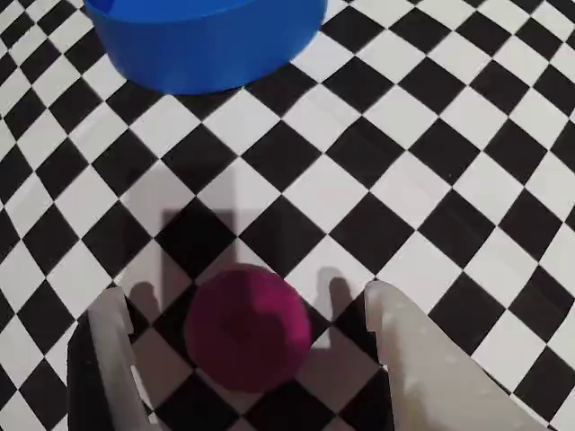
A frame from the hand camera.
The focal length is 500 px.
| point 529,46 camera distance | 18.4 cm |
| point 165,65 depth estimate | 15.3 cm |
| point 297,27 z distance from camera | 16.4 cm |
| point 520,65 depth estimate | 18.0 cm |
